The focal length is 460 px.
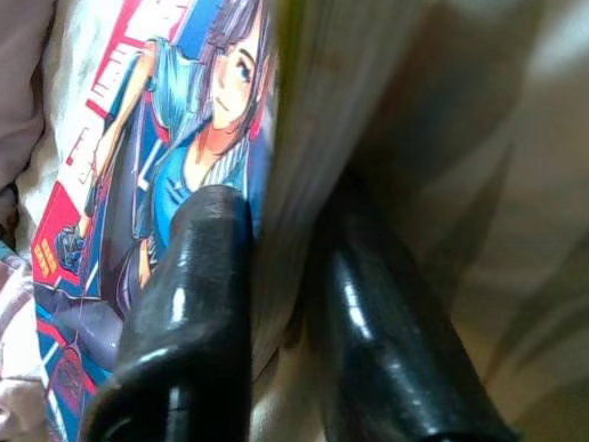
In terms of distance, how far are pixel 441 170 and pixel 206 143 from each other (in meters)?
0.064

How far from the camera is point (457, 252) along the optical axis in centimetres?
8.3

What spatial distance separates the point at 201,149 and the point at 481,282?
0.249 ft

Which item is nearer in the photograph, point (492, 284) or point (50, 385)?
point (492, 284)

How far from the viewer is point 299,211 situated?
7.4 centimetres

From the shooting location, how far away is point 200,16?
0.132 meters

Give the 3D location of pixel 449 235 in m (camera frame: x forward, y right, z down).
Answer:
(0.082, 0.027, 0.003)

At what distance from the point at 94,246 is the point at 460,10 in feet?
0.494

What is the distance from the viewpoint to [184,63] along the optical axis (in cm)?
13.7

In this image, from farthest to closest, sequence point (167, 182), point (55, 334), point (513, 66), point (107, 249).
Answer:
1. point (55, 334)
2. point (107, 249)
3. point (167, 182)
4. point (513, 66)

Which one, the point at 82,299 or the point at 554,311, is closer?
the point at 554,311

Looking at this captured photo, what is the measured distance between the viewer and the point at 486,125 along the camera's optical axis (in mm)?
76

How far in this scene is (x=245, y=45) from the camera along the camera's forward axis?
101 millimetres

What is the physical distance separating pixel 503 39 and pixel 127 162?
0.422 feet

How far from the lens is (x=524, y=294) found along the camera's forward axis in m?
0.079

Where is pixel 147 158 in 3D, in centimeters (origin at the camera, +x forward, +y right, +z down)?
(14.8, -4.9, -2.1)

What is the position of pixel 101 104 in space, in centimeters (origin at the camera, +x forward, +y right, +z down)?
(18.7, -8.2, -4.9)

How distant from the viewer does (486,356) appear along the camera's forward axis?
8.3cm

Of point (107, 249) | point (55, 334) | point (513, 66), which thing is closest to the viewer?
point (513, 66)

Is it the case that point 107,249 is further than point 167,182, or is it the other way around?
point 107,249

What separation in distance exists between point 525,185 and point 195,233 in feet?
0.174

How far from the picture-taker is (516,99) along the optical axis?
73 millimetres

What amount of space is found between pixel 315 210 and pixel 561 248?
0.039 m
